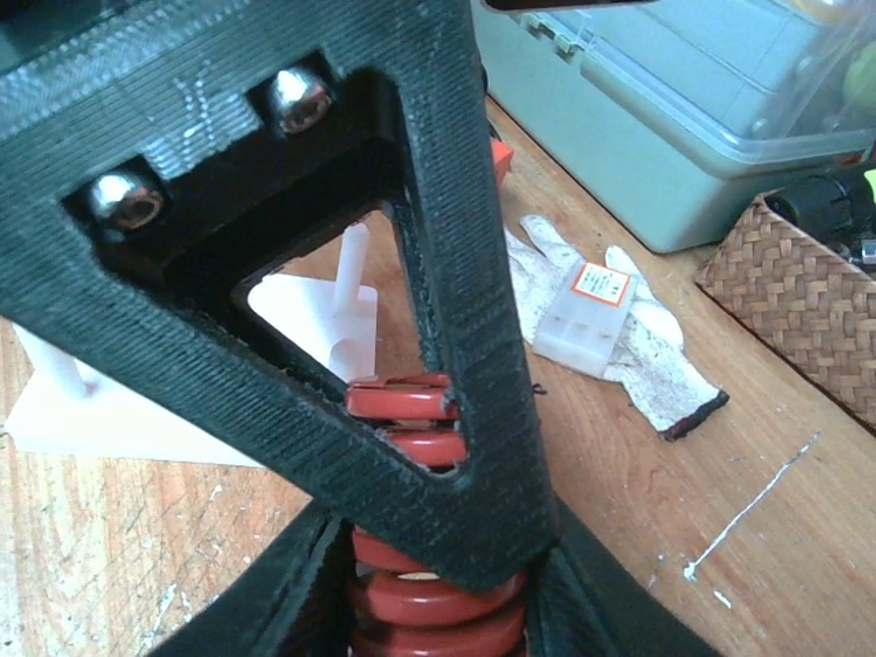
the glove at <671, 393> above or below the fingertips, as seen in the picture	above
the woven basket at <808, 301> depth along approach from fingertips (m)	0.278
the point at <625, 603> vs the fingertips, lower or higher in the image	lower
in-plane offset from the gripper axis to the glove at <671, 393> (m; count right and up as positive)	(0.151, -0.123)
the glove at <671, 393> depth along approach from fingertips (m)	0.222
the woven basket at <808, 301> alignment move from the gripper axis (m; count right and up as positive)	(0.262, -0.081)
